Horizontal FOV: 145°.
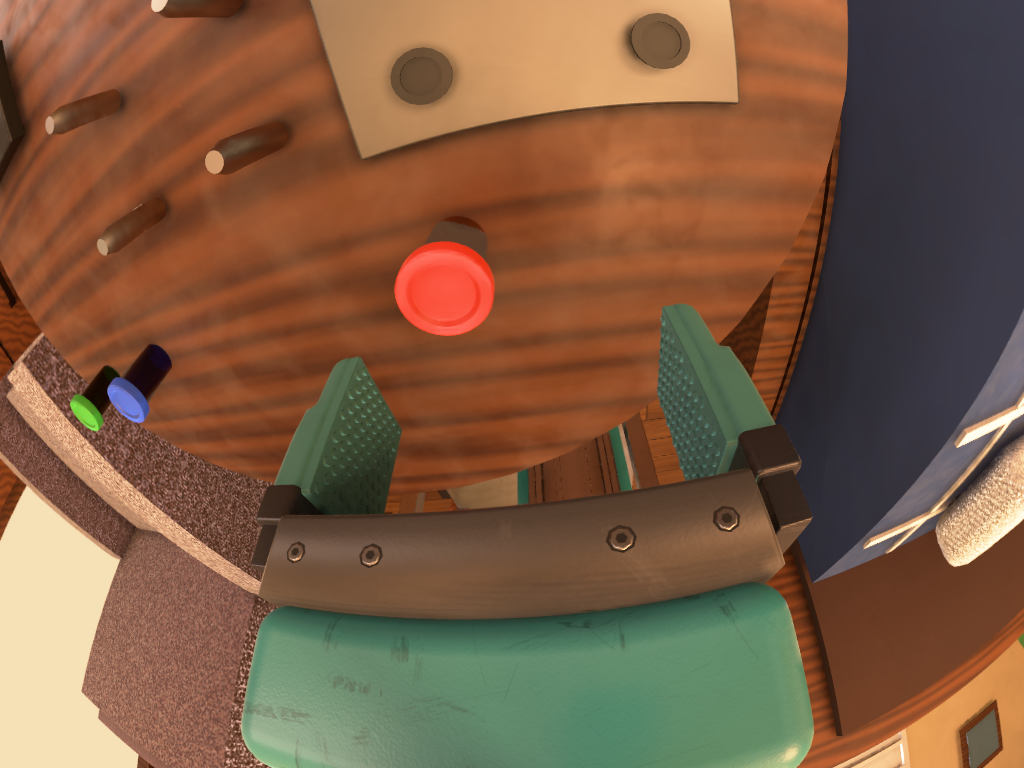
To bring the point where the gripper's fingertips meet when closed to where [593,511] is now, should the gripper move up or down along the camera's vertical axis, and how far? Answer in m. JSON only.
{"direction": "down", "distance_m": 0.024}

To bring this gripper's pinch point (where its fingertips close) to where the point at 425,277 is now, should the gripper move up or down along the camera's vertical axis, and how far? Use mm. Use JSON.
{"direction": "up", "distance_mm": 39}

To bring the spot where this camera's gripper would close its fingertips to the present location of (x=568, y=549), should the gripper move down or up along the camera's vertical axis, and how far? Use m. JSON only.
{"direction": "down", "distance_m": 0.029}

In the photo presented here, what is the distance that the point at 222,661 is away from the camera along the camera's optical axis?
0.538m

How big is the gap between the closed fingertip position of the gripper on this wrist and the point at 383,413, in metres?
0.048

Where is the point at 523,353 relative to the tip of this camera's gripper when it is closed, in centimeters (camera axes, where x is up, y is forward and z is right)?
(1.6, 11.7, 0.6)

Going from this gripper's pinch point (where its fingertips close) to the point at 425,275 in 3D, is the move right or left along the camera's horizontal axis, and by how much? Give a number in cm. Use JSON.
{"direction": "left", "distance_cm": 3.5}

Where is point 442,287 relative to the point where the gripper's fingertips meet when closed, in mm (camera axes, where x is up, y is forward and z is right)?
(36, 25, -29)

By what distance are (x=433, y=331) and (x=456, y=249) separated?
39mm

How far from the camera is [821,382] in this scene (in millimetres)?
649

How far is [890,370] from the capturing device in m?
0.435

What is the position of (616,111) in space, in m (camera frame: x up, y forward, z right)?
(0.124, 0.150, 0.047)

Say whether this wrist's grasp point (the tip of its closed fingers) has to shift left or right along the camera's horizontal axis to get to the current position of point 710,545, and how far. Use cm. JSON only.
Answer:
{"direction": "right", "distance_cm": 3.0}

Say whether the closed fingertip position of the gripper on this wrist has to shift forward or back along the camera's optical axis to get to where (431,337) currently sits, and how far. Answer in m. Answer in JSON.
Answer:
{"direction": "forward", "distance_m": 0.108}

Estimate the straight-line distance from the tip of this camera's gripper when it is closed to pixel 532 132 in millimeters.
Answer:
115

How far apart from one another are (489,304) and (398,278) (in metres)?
0.038

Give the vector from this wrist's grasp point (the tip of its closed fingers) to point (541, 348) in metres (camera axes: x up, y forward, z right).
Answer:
(0.019, 0.114, 0.017)

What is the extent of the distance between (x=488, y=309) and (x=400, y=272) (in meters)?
0.038

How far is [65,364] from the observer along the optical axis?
281mm

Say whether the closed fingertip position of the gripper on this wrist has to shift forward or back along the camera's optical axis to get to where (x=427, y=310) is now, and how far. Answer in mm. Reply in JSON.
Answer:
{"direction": "forward", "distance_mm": 32}
